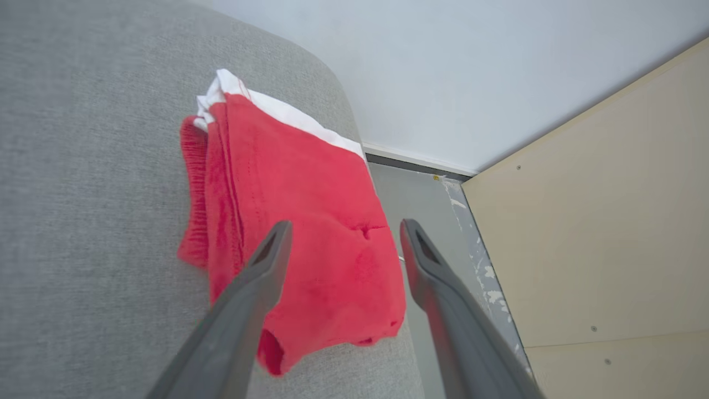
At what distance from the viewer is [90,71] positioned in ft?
0.526

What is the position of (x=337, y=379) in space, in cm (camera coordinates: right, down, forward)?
(-1.1, 10.5, 17.6)

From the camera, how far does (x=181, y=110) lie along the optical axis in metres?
0.184

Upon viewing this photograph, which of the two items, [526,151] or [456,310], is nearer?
[456,310]

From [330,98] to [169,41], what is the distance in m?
0.157

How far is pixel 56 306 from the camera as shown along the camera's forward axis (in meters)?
0.114

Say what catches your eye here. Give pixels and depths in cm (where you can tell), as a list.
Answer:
- grey floor strip (420, 194)
- pale tan board (598, 221): 55.5 cm
- white band (296, 117)

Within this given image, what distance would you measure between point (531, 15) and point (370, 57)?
0.279 m

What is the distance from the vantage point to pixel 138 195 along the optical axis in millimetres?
149

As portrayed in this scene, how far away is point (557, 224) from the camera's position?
0.625 meters

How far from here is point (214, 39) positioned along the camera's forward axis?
236 millimetres

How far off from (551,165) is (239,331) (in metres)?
0.811

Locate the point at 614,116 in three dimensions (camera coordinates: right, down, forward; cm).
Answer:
(57.3, -23.1, 56.7)

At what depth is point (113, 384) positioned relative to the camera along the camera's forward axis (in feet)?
0.381

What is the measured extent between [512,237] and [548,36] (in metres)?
0.462

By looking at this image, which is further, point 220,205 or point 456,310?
point 220,205

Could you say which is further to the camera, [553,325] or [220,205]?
[553,325]

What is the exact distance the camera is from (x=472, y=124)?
0.646m
